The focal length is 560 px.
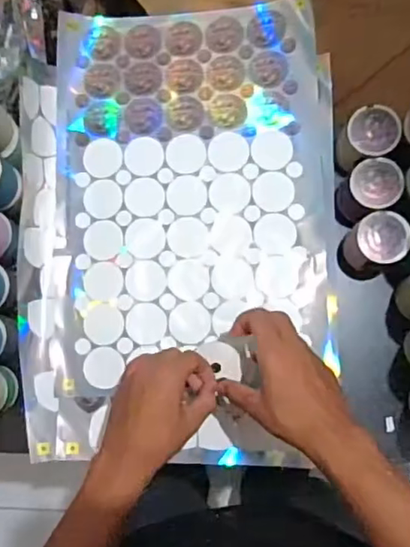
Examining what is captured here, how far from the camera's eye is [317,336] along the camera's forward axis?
2.172 feet

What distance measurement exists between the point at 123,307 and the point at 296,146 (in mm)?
286

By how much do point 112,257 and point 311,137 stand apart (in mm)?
280

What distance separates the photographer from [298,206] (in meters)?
0.688

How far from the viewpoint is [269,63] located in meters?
0.720

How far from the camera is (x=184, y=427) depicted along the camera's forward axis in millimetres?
516

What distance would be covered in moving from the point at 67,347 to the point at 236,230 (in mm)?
247

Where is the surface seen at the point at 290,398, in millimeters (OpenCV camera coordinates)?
(73, 113, 502)

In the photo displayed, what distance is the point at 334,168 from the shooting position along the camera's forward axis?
2.283 feet

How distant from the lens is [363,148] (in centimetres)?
64.3

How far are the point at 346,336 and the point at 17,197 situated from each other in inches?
16.25

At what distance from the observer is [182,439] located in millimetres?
512

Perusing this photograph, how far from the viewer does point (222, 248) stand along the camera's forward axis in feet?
2.230

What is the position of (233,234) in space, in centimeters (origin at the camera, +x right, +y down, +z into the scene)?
(3.0, -4.4, 68.3)

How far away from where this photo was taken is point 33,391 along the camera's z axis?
641 millimetres

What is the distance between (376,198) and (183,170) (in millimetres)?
224

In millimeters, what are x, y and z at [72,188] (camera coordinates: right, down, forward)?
(-168, -103, 687)

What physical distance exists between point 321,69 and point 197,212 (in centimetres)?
22.4
